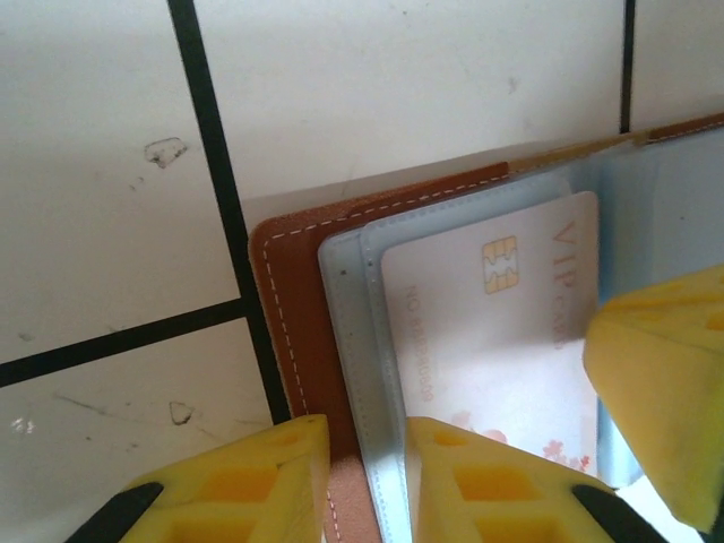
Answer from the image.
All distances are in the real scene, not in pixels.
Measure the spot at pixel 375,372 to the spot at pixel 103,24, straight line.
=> That's roughly 74 mm.
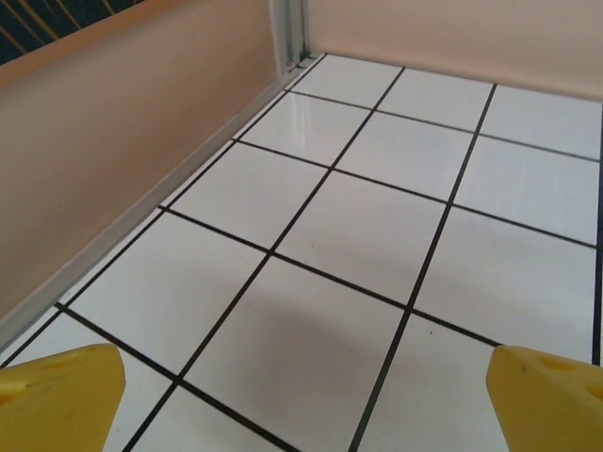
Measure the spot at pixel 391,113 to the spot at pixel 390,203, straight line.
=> That's roughly 128 mm.
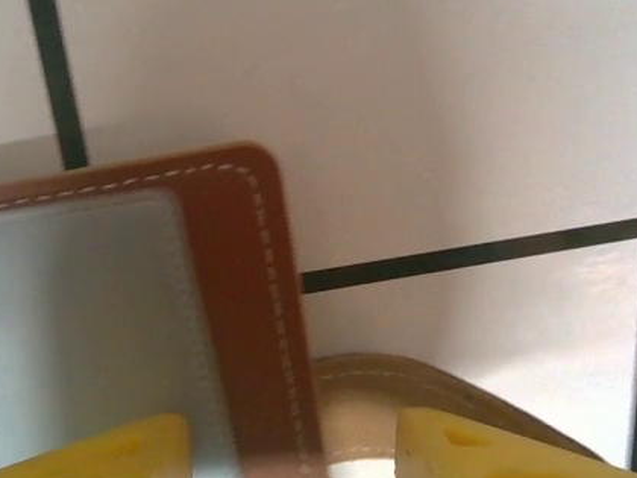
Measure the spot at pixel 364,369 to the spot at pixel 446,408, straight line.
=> That's roughly 16 mm.
